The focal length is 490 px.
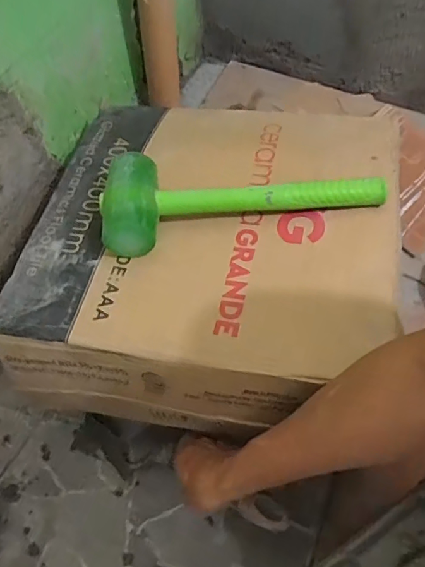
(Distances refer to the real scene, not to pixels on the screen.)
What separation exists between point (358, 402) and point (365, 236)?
0.742 feet

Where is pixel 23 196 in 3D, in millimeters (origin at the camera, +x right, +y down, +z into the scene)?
(-281, -129, 733)

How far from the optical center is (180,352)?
48.0cm

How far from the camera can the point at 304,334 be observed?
1.572ft

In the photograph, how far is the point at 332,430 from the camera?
395 mm

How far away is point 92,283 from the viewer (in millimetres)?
527

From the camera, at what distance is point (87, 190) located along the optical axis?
597 mm

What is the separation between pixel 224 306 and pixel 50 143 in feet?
1.403

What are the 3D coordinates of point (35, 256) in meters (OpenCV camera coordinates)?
(-0.199, -0.030, 0.554)

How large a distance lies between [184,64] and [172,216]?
0.612 metres

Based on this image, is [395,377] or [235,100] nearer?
[395,377]

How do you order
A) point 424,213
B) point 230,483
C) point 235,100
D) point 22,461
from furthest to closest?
point 235,100 → point 424,213 → point 22,461 → point 230,483

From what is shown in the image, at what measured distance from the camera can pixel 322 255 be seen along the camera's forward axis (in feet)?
1.725

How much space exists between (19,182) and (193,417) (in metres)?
0.425

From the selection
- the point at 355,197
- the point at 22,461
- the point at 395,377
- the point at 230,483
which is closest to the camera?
the point at 395,377

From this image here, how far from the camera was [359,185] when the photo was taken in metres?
0.537

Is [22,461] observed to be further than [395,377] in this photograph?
Yes

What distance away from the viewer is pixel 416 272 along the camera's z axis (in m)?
0.821

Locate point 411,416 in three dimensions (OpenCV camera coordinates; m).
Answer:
(0.145, 0.097, 0.351)

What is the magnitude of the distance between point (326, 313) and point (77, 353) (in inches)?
10.17

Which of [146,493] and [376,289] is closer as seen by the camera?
[376,289]

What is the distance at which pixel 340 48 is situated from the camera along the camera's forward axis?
90.7 centimetres

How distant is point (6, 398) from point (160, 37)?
2.013 ft
